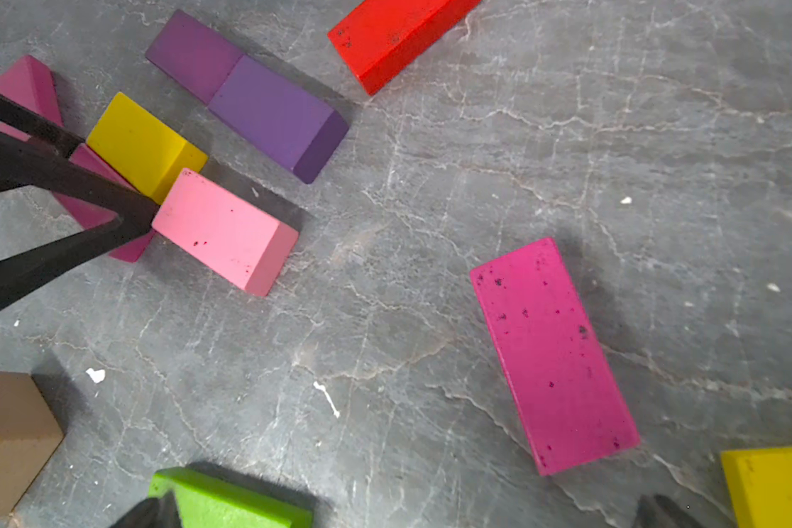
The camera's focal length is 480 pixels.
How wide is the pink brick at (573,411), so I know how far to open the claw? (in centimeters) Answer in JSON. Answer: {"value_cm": 2.8}
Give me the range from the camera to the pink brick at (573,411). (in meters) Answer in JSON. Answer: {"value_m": 0.135}
